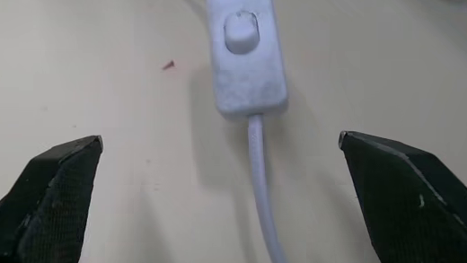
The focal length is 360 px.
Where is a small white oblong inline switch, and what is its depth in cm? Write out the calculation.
Position in the image: (242, 30)
Edge pixels: (224, 32), (259, 32)
Span in pixels = 259 - 224 = 35 px
True span ≈ 1.2 cm
Depth = focal length × true span / span in pixels = 360 × 1.2 / 35 = 12.3 cm
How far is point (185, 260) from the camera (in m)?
0.137
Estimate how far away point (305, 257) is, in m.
0.134
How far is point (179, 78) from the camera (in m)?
0.183
